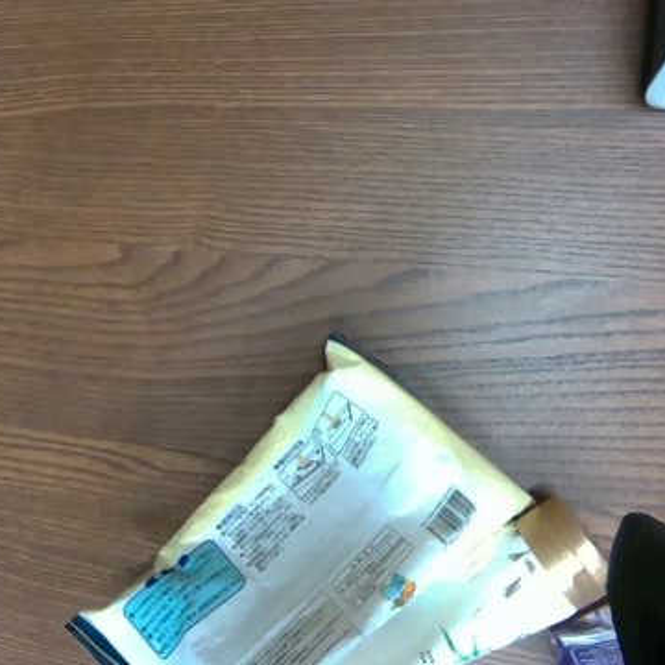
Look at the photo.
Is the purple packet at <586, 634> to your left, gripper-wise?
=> no
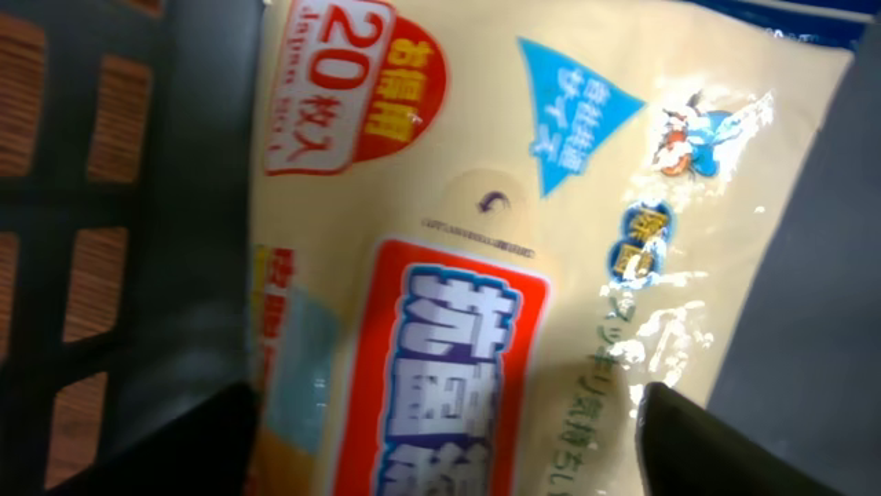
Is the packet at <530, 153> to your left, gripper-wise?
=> no
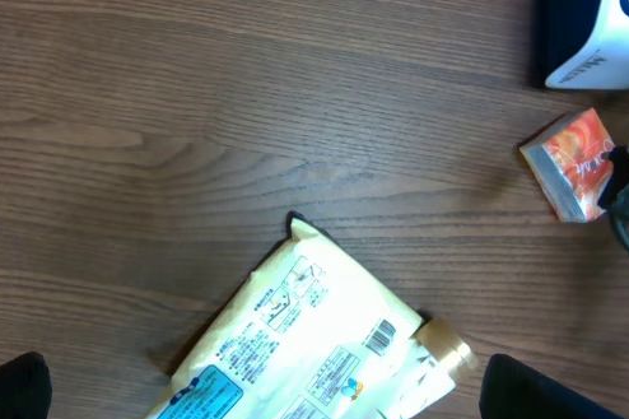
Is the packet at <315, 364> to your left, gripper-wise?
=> no
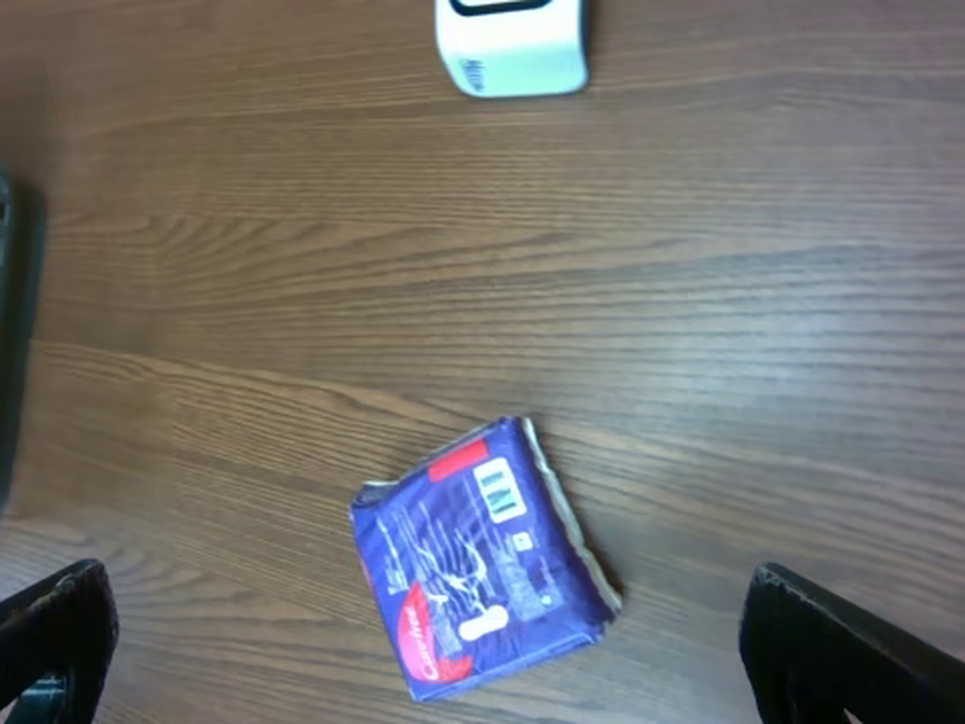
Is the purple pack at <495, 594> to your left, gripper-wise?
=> no
